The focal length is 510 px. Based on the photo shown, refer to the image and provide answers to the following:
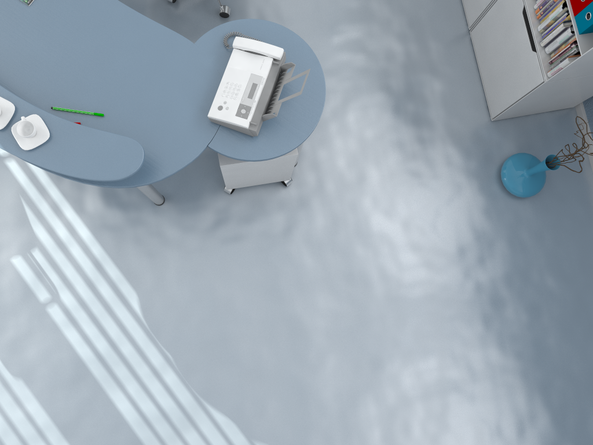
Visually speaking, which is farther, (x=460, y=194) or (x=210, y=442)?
(x=460, y=194)

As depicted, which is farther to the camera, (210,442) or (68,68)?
(210,442)

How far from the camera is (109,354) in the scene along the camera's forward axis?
8.83 feet

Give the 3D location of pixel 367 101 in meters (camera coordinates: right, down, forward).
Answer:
(0.41, -0.70, 2.99)

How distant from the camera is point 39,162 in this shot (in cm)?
191

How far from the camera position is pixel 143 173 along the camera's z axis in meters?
2.07

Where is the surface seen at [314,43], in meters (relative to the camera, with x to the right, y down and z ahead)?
(0.11, -1.05, 3.01)

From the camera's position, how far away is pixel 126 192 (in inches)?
111

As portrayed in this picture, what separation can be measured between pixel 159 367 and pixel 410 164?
1780 mm

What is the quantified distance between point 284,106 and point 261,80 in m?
0.15

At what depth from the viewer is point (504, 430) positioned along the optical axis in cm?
280

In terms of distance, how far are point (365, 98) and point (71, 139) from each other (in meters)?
1.69

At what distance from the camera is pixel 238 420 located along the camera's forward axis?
2698 millimetres

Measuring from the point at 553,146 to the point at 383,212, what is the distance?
1118 millimetres

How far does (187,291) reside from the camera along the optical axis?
2.77 meters

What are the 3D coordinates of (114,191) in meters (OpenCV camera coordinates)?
(-0.99, -0.17, 2.80)

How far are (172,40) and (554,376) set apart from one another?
8.66ft

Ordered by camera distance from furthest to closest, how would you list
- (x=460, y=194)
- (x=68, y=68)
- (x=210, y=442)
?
(x=460, y=194)
(x=210, y=442)
(x=68, y=68)

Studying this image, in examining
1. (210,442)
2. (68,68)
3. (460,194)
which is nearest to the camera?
(68,68)

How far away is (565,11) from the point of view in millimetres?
2300

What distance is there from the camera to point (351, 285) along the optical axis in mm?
2839

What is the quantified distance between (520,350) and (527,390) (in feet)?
0.71
